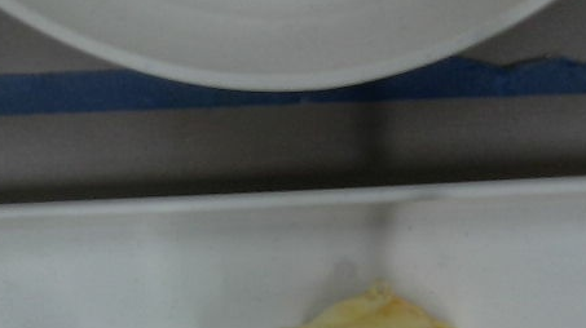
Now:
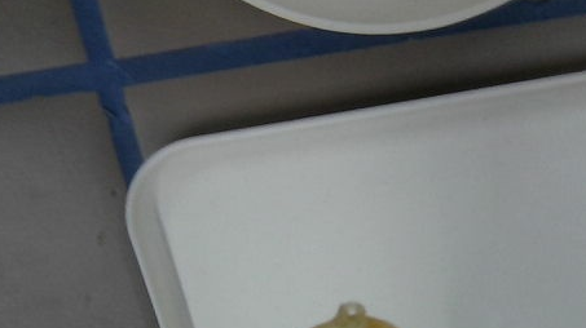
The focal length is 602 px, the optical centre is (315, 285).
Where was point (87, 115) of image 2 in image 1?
out of view
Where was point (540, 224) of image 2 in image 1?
out of view
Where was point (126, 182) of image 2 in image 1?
out of view
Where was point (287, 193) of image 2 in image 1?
[112, 302]
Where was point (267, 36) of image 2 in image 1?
[83, 72]
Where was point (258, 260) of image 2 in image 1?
out of view
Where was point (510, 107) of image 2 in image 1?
[448, 218]
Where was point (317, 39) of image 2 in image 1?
[160, 85]
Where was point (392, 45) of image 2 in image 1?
[275, 108]
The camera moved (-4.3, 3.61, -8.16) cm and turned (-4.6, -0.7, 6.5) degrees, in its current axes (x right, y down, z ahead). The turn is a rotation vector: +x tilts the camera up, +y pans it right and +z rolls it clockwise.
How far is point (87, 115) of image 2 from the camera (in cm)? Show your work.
In image 1: out of view, so can't triangulate
Depth ≈ 23.5 cm
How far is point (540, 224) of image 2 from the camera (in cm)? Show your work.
In image 1: out of view, so can't triangulate
Depth ≈ 26.0 cm
